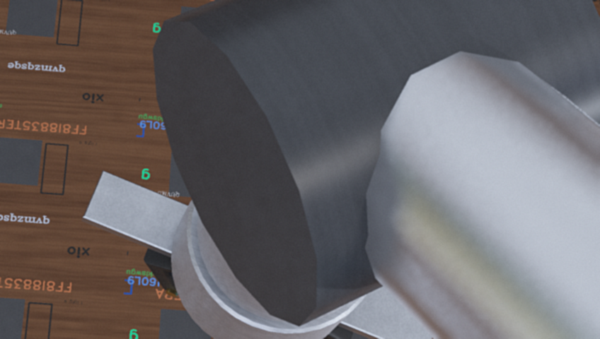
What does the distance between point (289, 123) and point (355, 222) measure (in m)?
0.031

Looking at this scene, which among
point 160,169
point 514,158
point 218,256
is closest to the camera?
point 514,158

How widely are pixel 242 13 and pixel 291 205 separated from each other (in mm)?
53

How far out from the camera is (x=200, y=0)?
2378 millimetres

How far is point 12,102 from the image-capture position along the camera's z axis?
227.2 cm

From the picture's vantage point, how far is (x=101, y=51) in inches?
91.45

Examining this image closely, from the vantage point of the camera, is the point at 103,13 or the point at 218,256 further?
the point at 103,13

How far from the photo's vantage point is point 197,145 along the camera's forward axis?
535 mm

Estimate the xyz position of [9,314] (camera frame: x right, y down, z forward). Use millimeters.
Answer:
(-321, 161, 2130)

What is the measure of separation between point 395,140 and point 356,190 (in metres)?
0.016

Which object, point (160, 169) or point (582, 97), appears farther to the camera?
point (160, 169)

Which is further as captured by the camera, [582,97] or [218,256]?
[218,256]

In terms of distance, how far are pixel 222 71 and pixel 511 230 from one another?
0.292 ft

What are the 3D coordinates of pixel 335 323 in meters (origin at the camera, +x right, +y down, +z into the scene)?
(0.012, 0.052, 0.657)

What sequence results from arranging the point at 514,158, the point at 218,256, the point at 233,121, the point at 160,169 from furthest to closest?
the point at 160,169 > the point at 218,256 > the point at 233,121 > the point at 514,158

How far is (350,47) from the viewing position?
49.0 cm

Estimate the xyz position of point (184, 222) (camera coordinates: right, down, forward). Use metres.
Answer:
(-0.040, 0.018, 0.664)

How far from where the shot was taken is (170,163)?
7.390 ft

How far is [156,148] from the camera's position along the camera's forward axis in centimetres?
226.1

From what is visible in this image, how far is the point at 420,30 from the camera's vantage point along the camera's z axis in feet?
1.625

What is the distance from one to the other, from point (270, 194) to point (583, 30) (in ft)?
0.307

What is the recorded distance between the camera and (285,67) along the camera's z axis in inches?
19.09

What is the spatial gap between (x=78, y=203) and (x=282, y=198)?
1739mm
